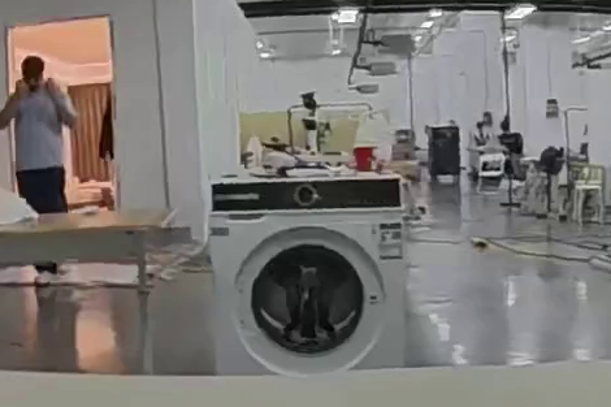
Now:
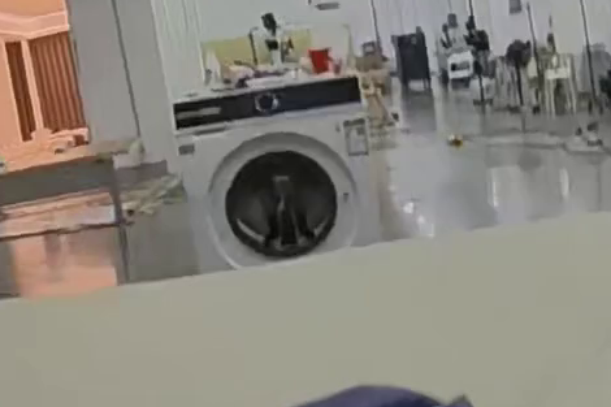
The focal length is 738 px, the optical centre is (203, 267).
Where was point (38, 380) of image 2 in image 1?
out of view
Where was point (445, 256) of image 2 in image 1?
[478, 396]
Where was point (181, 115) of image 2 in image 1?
[218, 196]
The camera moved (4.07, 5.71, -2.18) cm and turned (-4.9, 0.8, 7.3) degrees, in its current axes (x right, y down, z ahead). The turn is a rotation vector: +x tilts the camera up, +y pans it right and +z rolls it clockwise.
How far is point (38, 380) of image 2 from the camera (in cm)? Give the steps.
In image 1: out of view, so can't triangulate
Estimated depth: about 86.7 cm
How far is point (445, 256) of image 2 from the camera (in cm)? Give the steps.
In image 1: (478, 396)
Lens distortion: too large to triangulate
Estimated depth: about 107.1 cm
